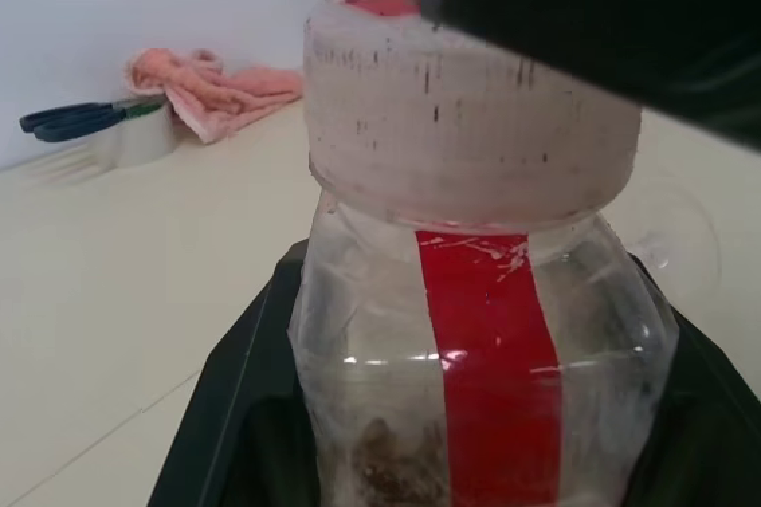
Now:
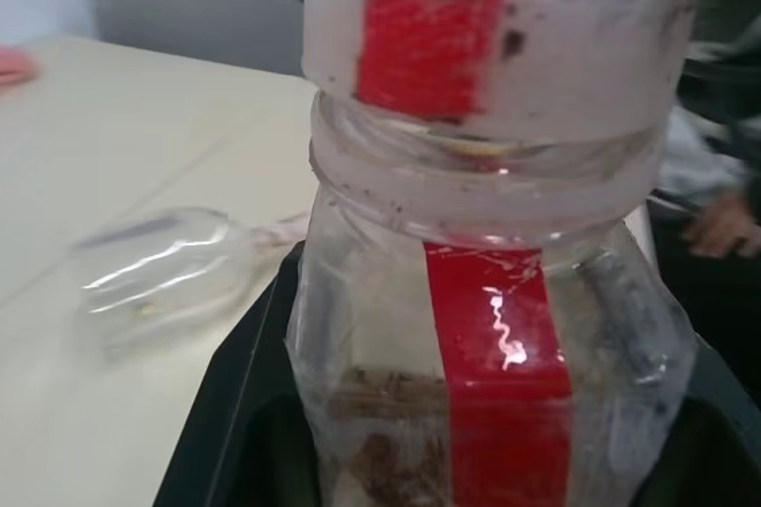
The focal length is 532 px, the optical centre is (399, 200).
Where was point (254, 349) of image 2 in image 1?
on the gripper
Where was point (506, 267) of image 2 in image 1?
moved
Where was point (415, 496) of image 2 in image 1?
on the gripper
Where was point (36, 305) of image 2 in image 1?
hidden
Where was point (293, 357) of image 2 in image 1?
on the gripper
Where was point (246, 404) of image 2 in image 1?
on the gripper
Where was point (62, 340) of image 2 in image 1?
hidden
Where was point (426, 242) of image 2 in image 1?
moved
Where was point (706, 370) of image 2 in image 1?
on the gripper
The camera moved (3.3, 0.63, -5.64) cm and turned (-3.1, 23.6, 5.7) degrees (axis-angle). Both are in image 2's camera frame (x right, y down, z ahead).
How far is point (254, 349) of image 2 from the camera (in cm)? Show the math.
Same point in image 1: it moves with the camera, so can't triangulate
Depth by eye ≈ 6.4 cm
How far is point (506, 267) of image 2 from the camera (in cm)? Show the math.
Same point in image 1: it moved, so can't triangulate
Depth by eye ≈ 6.0 cm
